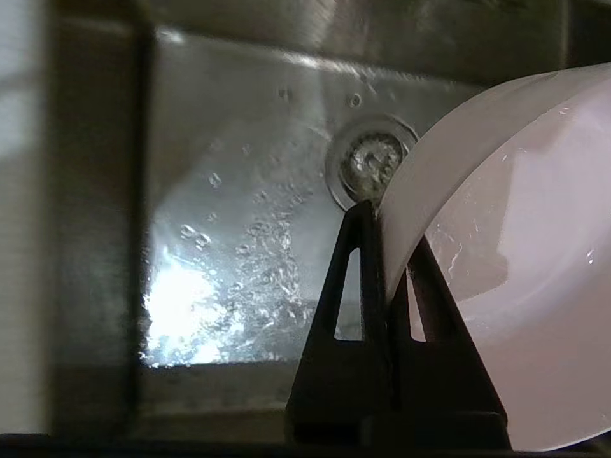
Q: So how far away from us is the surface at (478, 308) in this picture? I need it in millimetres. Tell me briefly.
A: The surface at (478, 308) appears at a camera distance of 157 mm.
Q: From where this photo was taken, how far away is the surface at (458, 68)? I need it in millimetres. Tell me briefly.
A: The surface at (458, 68) lies at roughly 409 mm from the camera.
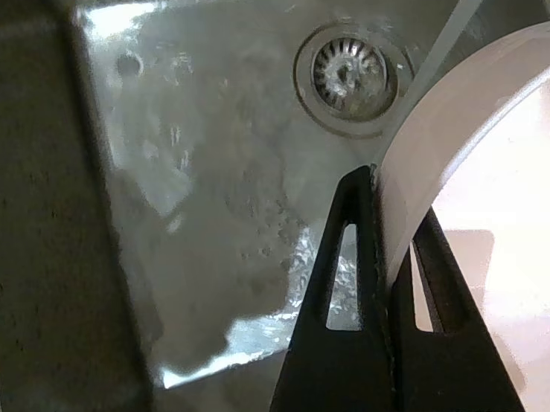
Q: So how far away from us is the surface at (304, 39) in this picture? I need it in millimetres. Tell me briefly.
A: The surface at (304, 39) appears at a camera distance of 446 mm.
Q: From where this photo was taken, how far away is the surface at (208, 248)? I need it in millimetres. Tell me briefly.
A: The surface at (208, 248) lies at roughly 408 mm from the camera.
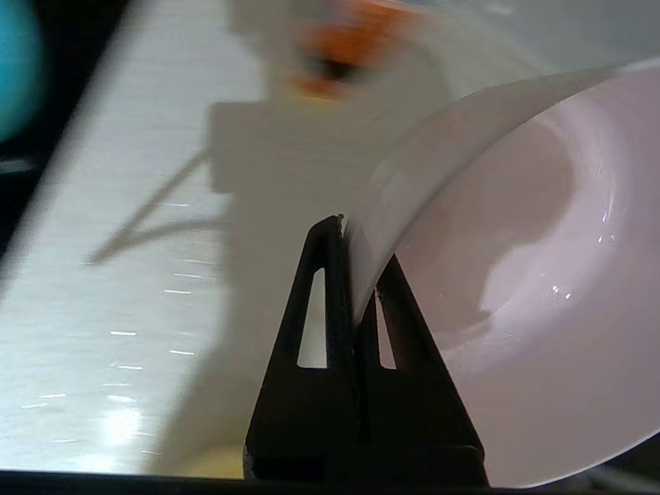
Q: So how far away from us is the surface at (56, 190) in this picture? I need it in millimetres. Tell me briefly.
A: The surface at (56, 190) appears at a camera distance of 308 mm.
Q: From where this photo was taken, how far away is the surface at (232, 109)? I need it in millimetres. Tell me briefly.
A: The surface at (232, 109) lies at roughly 355 mm from the camera.
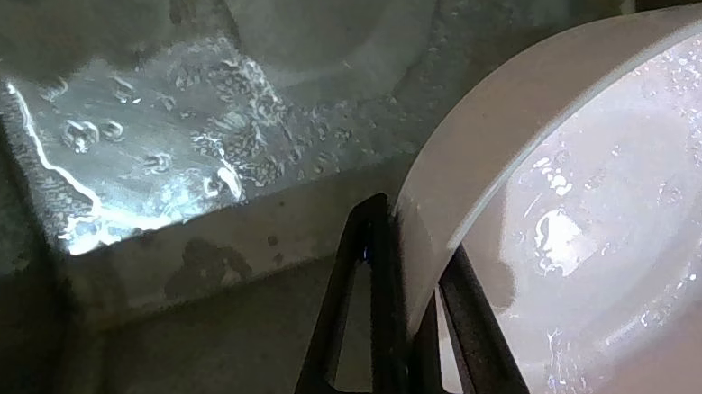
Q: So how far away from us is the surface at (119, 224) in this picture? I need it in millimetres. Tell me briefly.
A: The surface at (119, 224) appears at a camera distance of 373 mm.
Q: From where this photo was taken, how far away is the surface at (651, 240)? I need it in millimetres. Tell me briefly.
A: The surface at (651, 240) lies at roughly 166 mm from the camera.
